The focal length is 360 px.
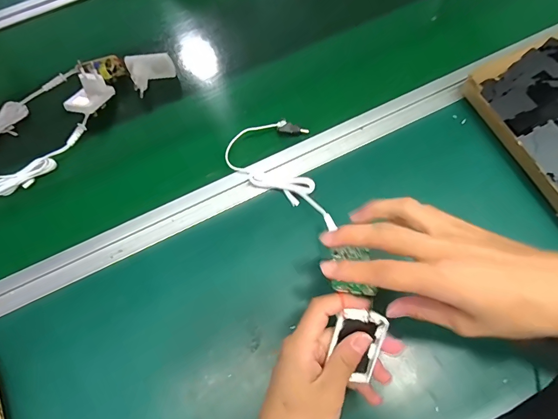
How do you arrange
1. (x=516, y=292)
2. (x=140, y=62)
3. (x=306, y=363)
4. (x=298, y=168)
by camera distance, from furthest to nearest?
(x=140, y=62) → (x=298, y=168) → (x=306, y=363) → (x=516, y=292)

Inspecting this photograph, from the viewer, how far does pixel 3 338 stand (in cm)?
35.6

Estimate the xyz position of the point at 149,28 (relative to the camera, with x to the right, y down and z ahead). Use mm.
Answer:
(-262, -366, 722)

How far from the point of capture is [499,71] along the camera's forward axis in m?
0.455

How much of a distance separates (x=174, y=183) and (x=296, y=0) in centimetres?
63.3

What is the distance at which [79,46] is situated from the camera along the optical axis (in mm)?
677

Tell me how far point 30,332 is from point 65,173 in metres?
0.198

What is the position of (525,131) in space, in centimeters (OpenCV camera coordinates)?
(28.5, -9.1, 41.4)

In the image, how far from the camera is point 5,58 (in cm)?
61.4

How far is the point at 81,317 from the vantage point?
36.9cm

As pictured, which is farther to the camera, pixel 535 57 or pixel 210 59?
pixel 210 59

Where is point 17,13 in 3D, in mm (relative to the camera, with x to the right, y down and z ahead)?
(-425, -318, 581)

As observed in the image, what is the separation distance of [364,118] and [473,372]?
30.0 cm

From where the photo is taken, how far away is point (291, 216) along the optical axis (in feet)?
1.322

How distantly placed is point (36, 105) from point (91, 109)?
0.315ft

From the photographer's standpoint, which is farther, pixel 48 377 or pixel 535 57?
pixel 535 57

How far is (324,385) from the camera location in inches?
10.57

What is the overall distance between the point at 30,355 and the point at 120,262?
0.387 feet

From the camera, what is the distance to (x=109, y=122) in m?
0.487

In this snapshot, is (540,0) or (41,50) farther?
(540,0)

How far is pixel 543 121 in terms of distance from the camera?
0.414m

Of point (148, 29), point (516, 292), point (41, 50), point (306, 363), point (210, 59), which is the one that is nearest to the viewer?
point (516, 292)

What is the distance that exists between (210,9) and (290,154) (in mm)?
539
